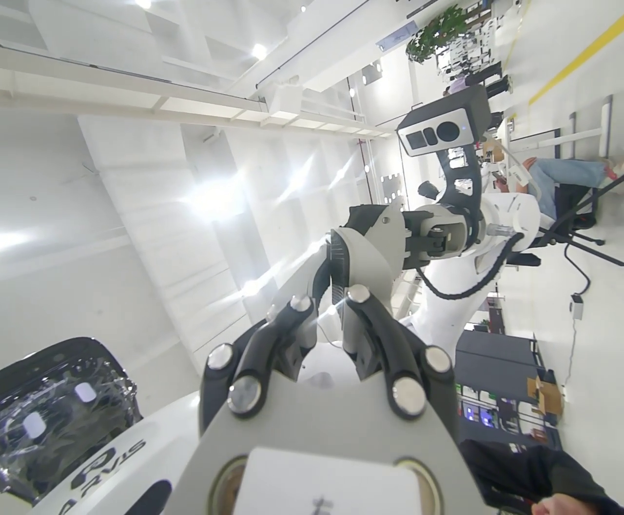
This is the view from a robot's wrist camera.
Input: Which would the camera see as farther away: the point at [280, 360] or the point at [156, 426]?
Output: The point at [156, 426]
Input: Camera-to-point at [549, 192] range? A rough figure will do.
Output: ~1.7m
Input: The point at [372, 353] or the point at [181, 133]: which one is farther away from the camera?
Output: The point at [181, 133]
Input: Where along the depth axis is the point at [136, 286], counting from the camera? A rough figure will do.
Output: ~3.8m
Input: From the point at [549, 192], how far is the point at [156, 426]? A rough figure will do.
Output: ~2.5m
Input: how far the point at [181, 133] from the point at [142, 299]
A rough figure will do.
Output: ~3.1m
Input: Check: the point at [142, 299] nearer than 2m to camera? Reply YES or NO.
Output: NO
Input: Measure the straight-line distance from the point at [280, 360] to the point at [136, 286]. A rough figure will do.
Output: ~5.1m
